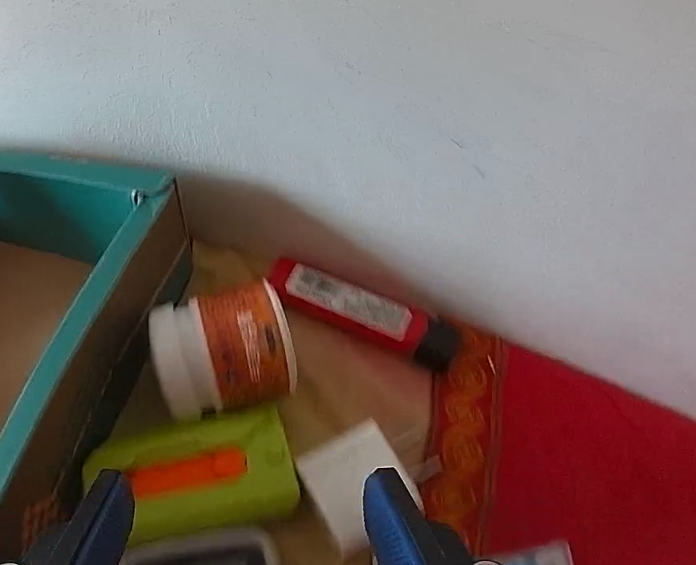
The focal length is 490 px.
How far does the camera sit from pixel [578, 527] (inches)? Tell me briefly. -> The camera sees pixel [578, 527] at a depth of 5.8 inches.
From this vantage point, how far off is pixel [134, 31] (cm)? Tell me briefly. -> Relative to the camera, pixel [134, 31] sits at a depth of 14.0 centimetres.
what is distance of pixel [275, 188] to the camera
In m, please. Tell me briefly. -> The depth of pixel [275, 188] is 0.177 metres.
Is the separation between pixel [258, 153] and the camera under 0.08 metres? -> nope
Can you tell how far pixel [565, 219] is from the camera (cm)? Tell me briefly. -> Along the camera's viewing axis, pixel [565, 219] is 15.0 centimetres out.
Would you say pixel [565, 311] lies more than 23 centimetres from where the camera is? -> nope
